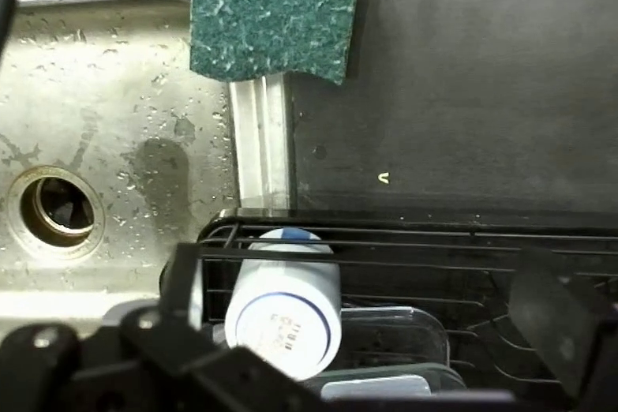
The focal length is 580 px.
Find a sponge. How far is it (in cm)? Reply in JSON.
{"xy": [269, 25], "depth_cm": 38.9}
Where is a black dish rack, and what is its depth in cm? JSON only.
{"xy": [416, 248], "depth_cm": 40.9}
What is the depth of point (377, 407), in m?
0.092
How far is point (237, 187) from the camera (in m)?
0.473
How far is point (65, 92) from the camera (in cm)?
59.7
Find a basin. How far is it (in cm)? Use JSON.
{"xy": [129, 145], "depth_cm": 61.1}
